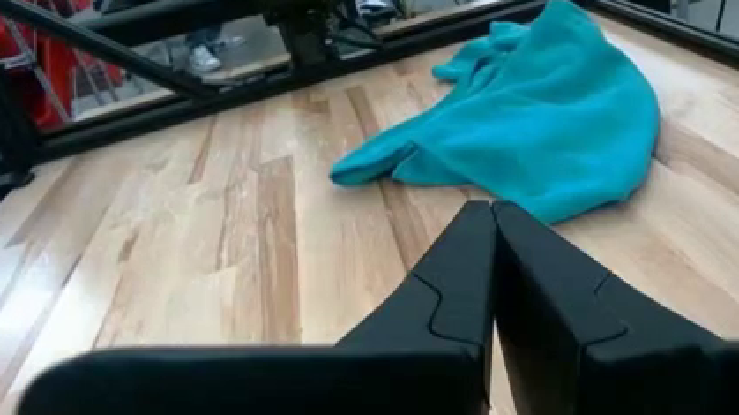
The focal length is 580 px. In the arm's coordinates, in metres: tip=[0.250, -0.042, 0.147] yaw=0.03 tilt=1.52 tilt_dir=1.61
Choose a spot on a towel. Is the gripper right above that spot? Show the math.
Towel: at (529, 120)
Spot straight below the gripper: below the image
Gap right in the image ≈ 0.033 m
Gap up in the image ≈ 0.330 m
Image right, in the arm's axes = (cos(yaw), sin(yaw)) = (cos(0.03), sin(0.03)) = (1.000, 0.030)
Image up, in the arm's axes = (-sin(yaw), cos(yaw)) = (-0.030, 1.000)
Move = gap right × image right + gap up × image up = 0.033 × (1.000, 0.030) + 0.330 × (-0.030, 1.000) = (0.023, 0.331) m
Goal = tip + move = (0.250, -0.042) + (0.023, 0.331) = (0.273, 0.289) m
Distance to move = √(0.023² + 0.331²) = 0.332 m
Lined up (within 0.02 m)? 0.332 ≥ 0.02, so no
